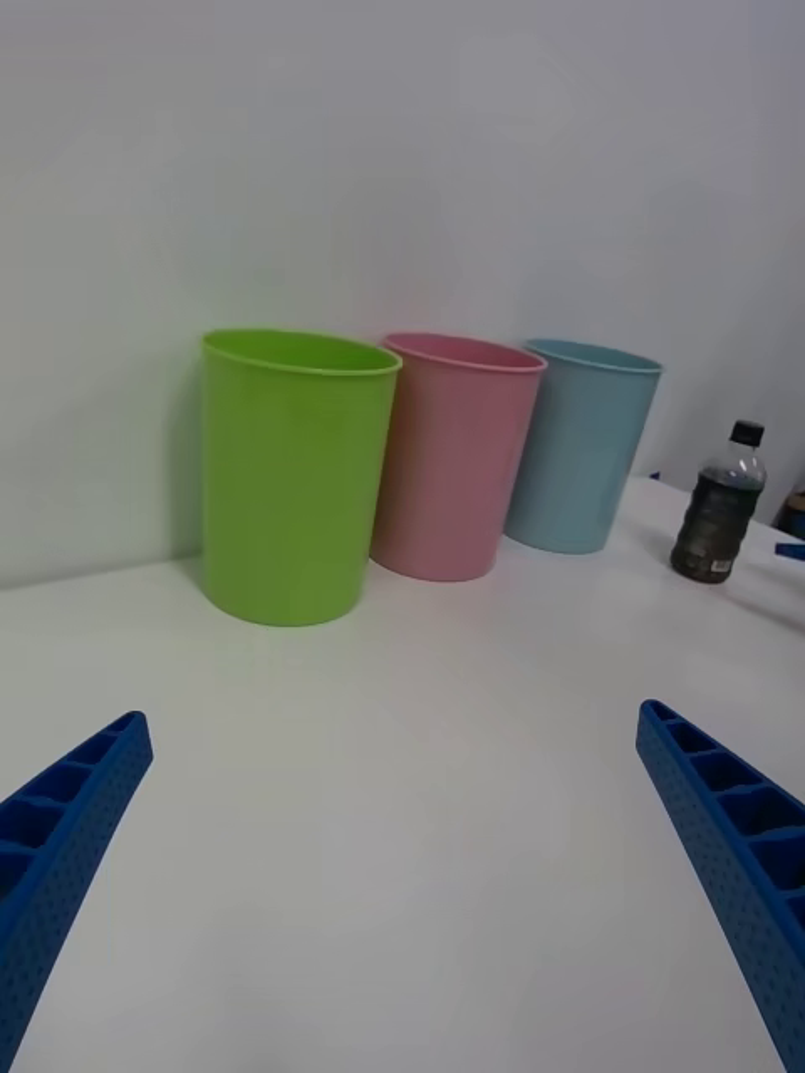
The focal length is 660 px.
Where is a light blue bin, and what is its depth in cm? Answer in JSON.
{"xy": [586, 430], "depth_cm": 67.1}
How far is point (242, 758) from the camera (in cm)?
40.3
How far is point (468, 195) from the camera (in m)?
0.624
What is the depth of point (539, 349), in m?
0.731
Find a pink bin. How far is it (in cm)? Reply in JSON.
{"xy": [457, 433], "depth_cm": 56.7}
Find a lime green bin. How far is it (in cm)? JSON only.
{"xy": [292, 448], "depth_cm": 46.9}
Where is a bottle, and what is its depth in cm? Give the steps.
Position in the image: (721, 505)
Edge pixels: (692, 579), (753, 423)
Apparent span = sqrt((753 - 692)^2 + (579 - 423)^2) = 168 px
Physical span ≈ 17.7 cm
Distance = focal length * physical span / apparent span = 660 * 17.7 / 168 = 69.5 cm
